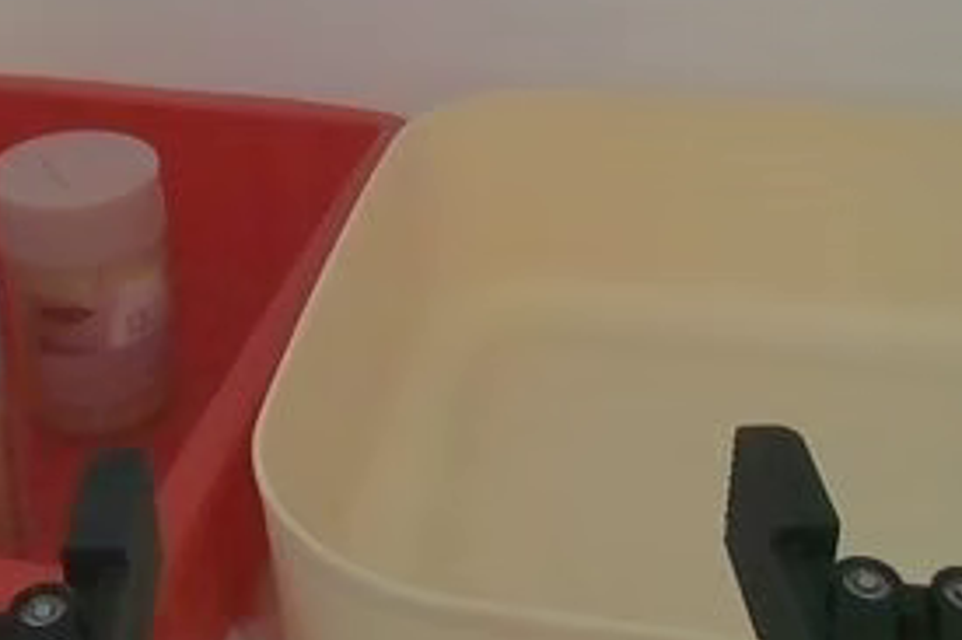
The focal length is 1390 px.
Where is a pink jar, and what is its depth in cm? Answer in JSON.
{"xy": [78, 211], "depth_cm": 37.9}
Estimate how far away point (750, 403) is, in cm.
43.2
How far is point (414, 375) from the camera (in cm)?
43.6
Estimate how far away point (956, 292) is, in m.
0.464
